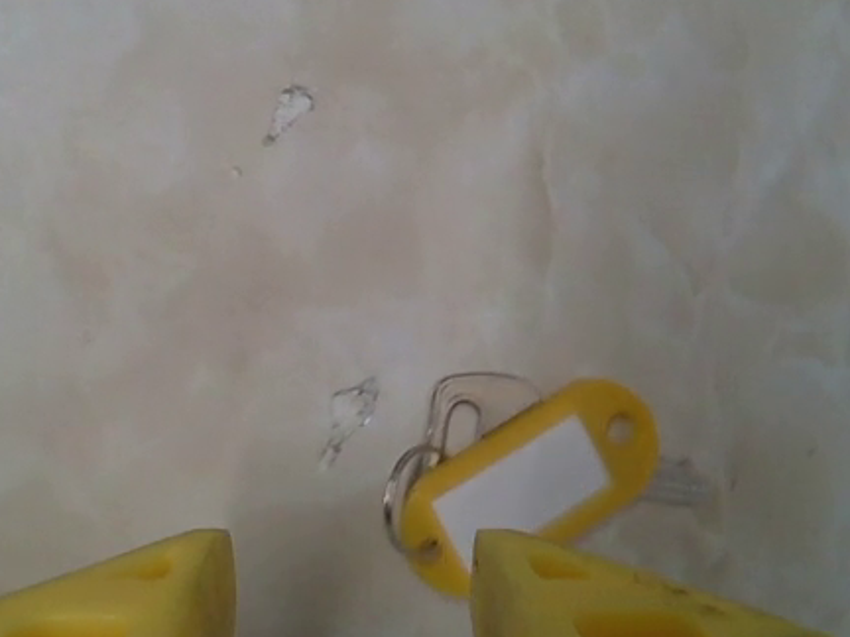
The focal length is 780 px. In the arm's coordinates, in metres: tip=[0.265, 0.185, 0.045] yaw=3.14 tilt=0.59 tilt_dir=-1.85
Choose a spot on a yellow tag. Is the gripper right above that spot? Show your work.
Yellow tag: pixel (530, 476)
Spot straight below the gripper: (316, 515)
Offset right in the picture ≈ 0.036 m
Offset up in the picture ≈ 0.005 m
Picture right, in the arm's axes = (cos(yaw), sin(yaw)) = (cos(3.14), sin(3.14)) = (-1.000, 0.002)
Picture up, in the arm's axes = (-sin(yaw), cos(yaw)) = (-0.002, -1.000)
Move = offset right · picture right + offset up · picture up = 0.036 · (-1.000, 0.002) + 0.005 · (-0.002, -1.000) = (-0.036, -0.005) m
New position = tip + move = (0.265, 0.185) + (-0.036, -0.005) = (0.229, 0.180) m
Distance to move = √((-0.036)² + (-0.005)²) = 0.036 m
Lined up (within 0.02 m)? 0.036 ≥ 0.02, so no
